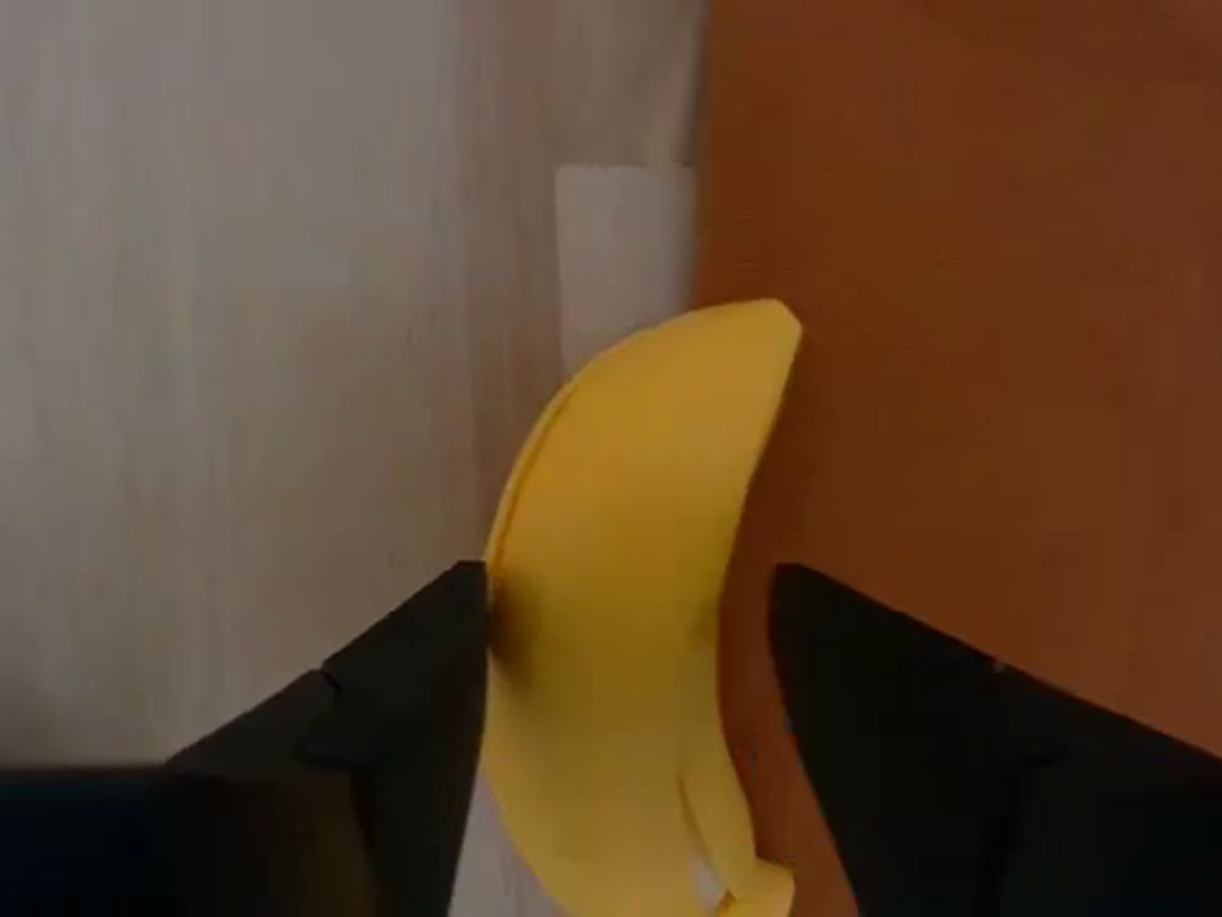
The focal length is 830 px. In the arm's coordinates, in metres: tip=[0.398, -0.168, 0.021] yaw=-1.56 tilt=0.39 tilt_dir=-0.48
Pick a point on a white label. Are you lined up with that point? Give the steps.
White label: at (630, 215)
Going straight down, the gripper lands at: (634, 611)
Gap right in the image ≈ 0.004 m
Gap up in the image ≈ 0.057 m
Image right, in the arm's axes = (cos(yaw), sin(yaw)) = (cos(-1.56), sin(-1.56)) = (0.011, -1.000)
Image up, in the arm's axes = (-sin(yaw), cos(yaw)) = (1.000, 0.011)
Move = gap right * image right + gap up * image up = 0.004 * (0.011, -1.000) + 0.057 * (1.000, 0.011) = (0.057, -0.003) m
Goal = tip + move = (0.398, -0.168) + (0.057, -0.003) = (0.455, -0.171) m
Distance to move = sqrt(0.057^2 + (-0.003)^2) = 0.057 m
Lined up (within 0.02 m)? 0.057 >= 0.02, so no
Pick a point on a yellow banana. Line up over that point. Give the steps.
Yellow banana: at (630, 513)
Going straight down, the gripper lands at: (634, 611)
Gap right in the image ≈ -0.002 m
Gap up in the image ≈ 0.013 m
Image right, in the arm's axes = (cos(yaw), sin(yaw)) = (cos(-1.56), sin(-1.56)) = (0.011, -1.000)
Image up, in the arm's axes = (-sin(yaw), cos(yaw)) = (1.000, 0.011)
Move = gap right * image right + gap up * image up = -0.002 * (0.011, -1.000) + 0.013 * (1.000, 0.011) = (0.013, 0.002) m
Goal = tip + move = (0.398, -0.168) + (0.013, 0.002) = (0.411, -0.166) m
Distance to move = sqrt(0.013^2 + 0.002^2) = 0.013 m
Lined up before the move (within 0.02 m)? 0.013 < 0.02, so yes
